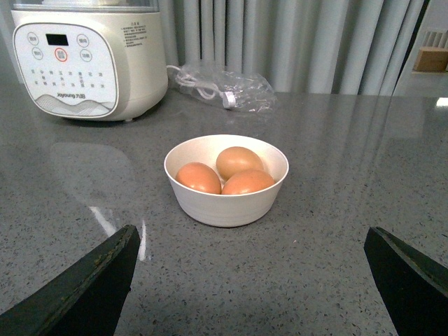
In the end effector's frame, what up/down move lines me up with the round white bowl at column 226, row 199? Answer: down 6.1 centimetres
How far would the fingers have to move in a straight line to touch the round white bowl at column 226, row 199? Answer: 12.2 centimetres
